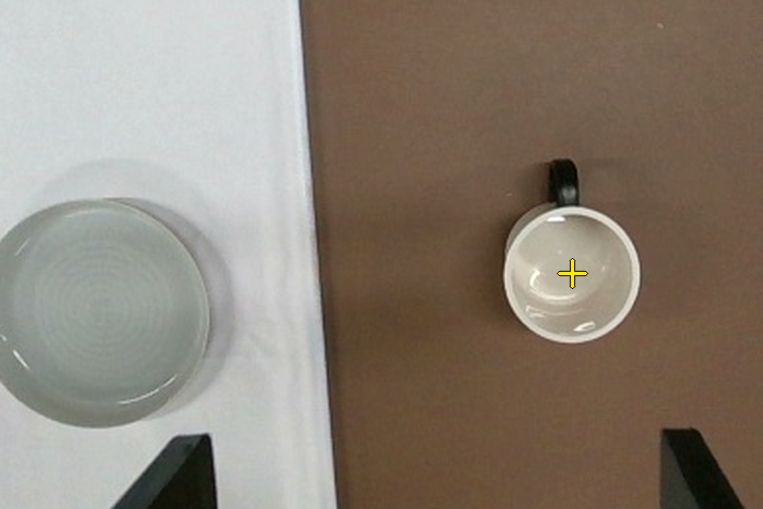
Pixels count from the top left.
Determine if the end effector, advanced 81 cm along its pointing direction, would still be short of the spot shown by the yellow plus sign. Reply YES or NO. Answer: NO
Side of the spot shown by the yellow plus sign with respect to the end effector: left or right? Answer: I'm going with right.
